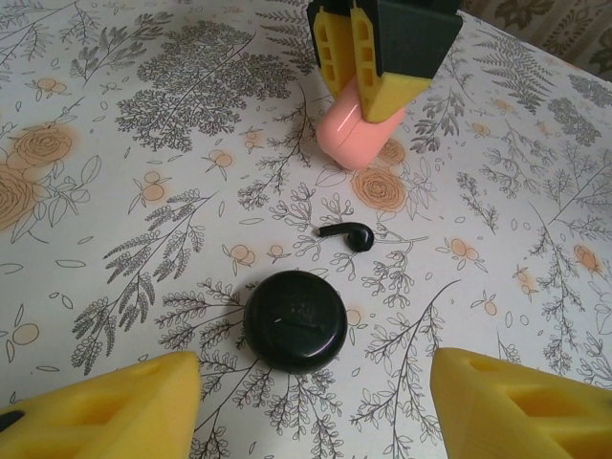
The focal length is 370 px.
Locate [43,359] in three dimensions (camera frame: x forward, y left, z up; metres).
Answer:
(0.153, 0.110, -0.054)

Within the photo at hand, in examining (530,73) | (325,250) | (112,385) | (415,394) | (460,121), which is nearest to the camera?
(112,385)

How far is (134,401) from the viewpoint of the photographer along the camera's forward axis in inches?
2.66

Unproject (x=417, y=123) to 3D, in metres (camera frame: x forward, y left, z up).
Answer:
(0.306, -0.089, 0.087)

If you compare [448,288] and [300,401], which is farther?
[448,288]

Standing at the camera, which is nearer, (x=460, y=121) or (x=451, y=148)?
(x=451, y=148)

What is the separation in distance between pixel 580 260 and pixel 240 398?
254mm

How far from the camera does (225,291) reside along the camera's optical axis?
18.8 centimetres

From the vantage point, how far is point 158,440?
71 mm

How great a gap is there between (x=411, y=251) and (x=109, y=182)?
18.1cm

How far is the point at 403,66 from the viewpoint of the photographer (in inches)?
7.72

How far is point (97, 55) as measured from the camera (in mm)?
257

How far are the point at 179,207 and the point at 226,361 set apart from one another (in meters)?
0.089

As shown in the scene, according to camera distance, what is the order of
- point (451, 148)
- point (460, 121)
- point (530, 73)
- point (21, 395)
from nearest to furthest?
point (21, 395)
point (451, 148)
point (460, 121)
point (530, 73)

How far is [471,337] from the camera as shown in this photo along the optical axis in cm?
20.9

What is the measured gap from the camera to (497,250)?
0.822 ft

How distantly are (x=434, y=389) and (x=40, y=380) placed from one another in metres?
0.153

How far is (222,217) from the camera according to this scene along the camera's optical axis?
0.211 metres

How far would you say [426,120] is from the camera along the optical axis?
311 mm

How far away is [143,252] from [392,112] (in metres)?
0.161

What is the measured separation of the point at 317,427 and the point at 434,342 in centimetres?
7.9

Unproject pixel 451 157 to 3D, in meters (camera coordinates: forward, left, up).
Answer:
(0.293, -0.113, 0.057)

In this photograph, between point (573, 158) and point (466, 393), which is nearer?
point (466, 393)
